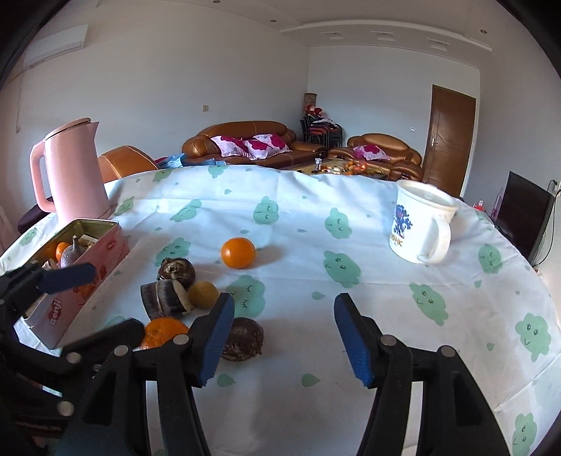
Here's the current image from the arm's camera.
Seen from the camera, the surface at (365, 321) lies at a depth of 8.3 cm.
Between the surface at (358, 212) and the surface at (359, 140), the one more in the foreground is the surface at (358, 212).
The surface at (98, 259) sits 19.6 cm from the camera.
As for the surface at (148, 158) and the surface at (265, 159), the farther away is the surface at (265, 159).
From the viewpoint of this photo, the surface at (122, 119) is 159.6 cm away.
